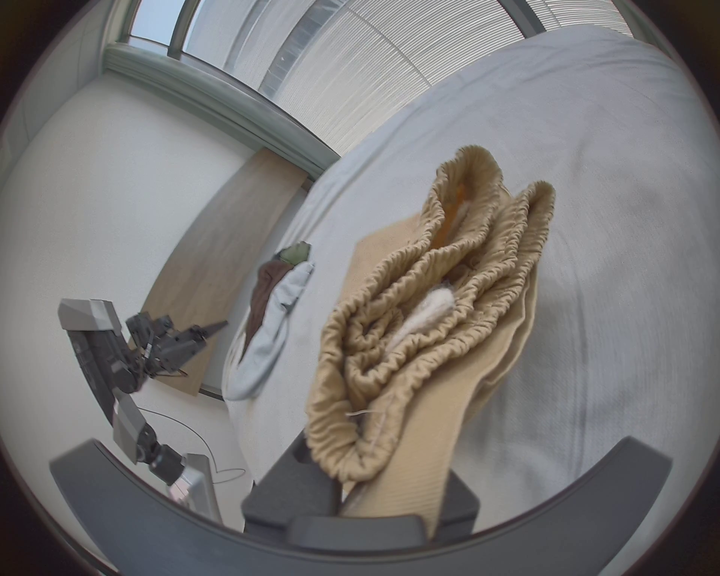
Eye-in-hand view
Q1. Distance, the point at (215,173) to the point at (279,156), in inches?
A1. ~18 in

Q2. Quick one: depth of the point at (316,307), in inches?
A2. The depth is 14 in.

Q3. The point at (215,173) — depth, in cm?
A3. Roughly 93 cm.

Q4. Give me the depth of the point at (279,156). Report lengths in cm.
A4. Its depth is about 115 cm.

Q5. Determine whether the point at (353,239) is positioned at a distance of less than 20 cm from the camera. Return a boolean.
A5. False

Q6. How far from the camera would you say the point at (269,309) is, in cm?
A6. Approximately 45 cm.

